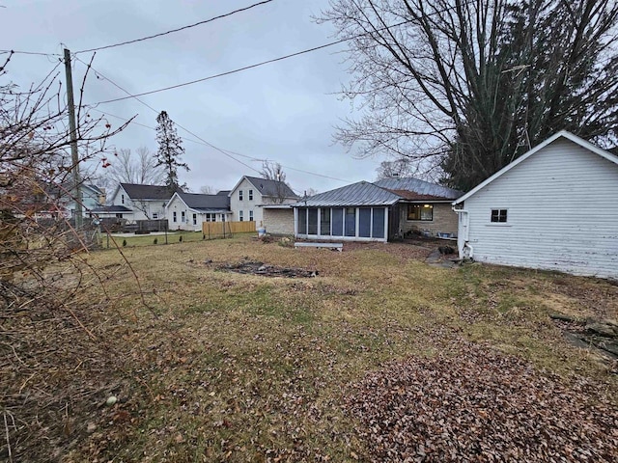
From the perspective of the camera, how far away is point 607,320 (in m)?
4.79

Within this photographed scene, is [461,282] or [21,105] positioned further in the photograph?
[461,282]

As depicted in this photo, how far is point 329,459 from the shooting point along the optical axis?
2.20 metres

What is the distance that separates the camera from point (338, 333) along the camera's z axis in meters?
4.45

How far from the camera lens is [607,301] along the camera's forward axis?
589 cm

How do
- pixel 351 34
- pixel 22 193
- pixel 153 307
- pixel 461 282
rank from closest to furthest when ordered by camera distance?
1. pixel 22 193
2. pixel 153 307
3. pixel 461 282
4. pixel 351 34

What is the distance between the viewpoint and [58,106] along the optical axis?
2.09 metres

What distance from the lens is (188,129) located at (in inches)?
752

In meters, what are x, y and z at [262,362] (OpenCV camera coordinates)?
(-0.65, 1.82, 3.59)

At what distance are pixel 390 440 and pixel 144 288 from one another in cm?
684

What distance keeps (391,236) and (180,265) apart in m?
11.8

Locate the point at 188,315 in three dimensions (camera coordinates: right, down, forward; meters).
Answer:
(-2.38, 1.68, 5.12)

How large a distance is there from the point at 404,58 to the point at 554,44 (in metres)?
5.57

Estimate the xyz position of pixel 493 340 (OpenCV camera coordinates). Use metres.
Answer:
(3.06, 1.81, 4.27)

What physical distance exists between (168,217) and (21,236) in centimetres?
3233

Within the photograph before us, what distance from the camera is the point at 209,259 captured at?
1080cm

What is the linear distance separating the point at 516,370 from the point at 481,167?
10.8 m

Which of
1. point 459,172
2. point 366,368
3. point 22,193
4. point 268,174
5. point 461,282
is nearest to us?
point 22,193

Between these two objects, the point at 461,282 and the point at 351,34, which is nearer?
the point at 461,282

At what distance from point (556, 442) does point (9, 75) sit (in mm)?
5892

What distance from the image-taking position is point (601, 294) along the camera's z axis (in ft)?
20.9

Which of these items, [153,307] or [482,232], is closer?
[153,307]

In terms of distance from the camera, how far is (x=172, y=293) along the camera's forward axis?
6.38 m
